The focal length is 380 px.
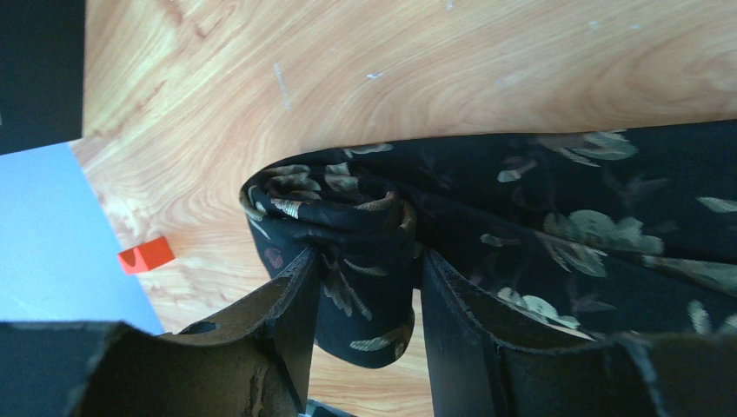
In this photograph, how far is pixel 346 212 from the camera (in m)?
0.125

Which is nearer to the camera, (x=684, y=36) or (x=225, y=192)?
(x=684, y=36)

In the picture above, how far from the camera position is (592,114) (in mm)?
106

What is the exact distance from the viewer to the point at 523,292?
12.8 centimetres

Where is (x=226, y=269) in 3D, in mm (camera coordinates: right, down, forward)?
(-117, 45, 294)

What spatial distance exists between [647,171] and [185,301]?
0.403m

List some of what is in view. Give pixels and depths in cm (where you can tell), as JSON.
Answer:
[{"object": "black tie", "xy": [556, 208]}, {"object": "small roll", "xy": [348, 208], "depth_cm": 12.5}]

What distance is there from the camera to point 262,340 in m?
0.068

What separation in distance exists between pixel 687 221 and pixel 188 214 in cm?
30.5

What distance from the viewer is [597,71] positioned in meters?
0.102

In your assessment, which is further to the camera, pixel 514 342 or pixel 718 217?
pixel 718 217

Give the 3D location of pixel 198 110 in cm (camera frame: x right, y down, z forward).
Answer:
(-10.9, -6.3, 23.1)

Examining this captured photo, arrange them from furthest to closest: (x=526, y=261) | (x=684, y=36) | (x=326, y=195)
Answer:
1. (x=326, y=195)
2. (x=526, y=261)
3. (x=684, y=36)

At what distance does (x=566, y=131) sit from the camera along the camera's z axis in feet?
0.368

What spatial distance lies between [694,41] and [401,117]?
8.7cm

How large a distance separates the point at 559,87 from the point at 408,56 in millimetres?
52

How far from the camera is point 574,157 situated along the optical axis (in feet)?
0.348

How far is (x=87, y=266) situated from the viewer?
1.573 feet
